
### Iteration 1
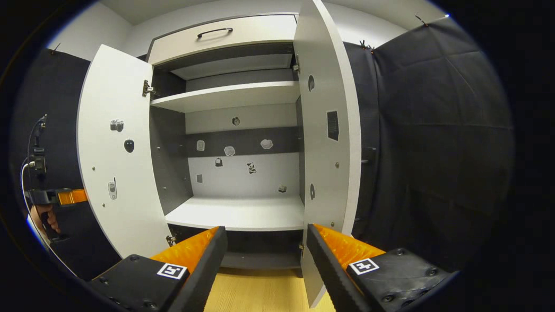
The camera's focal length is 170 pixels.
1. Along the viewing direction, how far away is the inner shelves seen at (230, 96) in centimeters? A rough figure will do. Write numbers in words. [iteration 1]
thirty-one centimetres

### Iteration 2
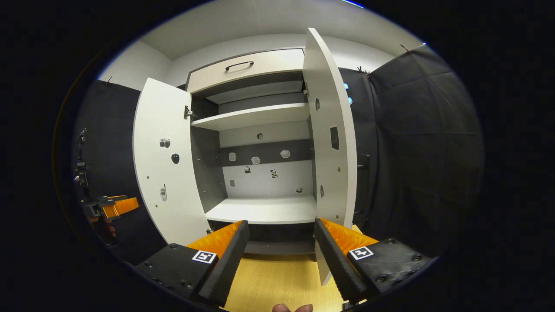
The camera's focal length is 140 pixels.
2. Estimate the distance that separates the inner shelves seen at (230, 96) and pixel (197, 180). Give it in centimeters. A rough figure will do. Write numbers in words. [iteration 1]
thirty-one centimetres
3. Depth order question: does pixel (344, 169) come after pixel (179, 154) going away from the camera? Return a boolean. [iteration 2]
false
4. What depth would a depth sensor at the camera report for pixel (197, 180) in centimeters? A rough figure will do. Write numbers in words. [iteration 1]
forty-seven centimetres
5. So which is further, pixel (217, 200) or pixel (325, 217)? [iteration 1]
pixel (217, 200)
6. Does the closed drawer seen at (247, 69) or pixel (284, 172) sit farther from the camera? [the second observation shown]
pixel (284, 172)
